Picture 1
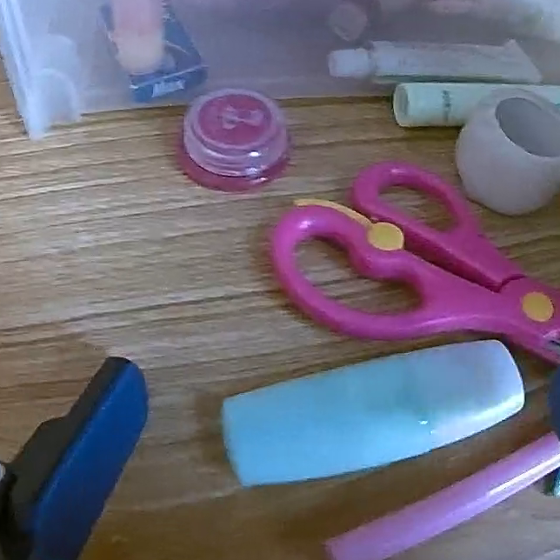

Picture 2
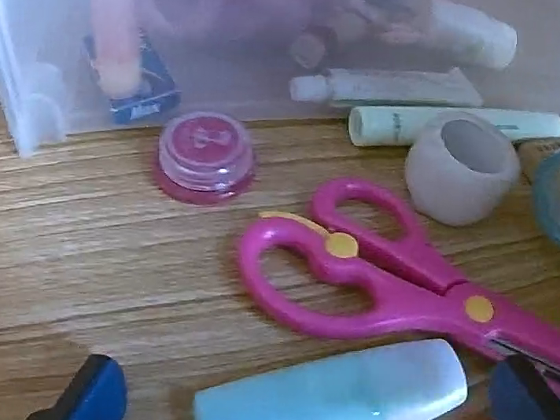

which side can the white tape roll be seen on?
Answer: right
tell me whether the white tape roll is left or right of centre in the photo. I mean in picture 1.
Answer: right
